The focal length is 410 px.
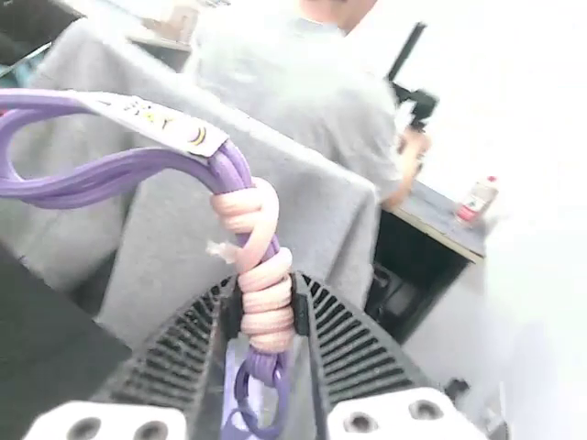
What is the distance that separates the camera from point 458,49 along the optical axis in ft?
6.440

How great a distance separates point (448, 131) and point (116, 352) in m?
1.978

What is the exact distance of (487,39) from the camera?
1907 millimetres

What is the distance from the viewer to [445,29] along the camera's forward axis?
1971 mm

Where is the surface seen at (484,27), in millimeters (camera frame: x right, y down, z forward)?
(842, -883, 1903)

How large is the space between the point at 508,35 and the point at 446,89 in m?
0.336

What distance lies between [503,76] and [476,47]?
0.186m

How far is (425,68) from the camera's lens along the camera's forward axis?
2.031m

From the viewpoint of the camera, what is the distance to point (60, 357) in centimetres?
31.8

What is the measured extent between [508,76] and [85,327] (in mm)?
2045

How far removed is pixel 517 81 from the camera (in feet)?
6.133

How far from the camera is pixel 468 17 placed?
6.318ft

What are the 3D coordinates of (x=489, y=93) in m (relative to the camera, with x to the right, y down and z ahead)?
(0.876, -0.589, 1.932)

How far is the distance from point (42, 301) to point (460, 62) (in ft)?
6.745

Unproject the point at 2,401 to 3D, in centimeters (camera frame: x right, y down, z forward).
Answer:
(-20.1, 12.1, 27.5)

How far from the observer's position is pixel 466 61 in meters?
1.957

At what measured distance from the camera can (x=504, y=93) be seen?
1901mm

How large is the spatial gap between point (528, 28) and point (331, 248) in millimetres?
1859
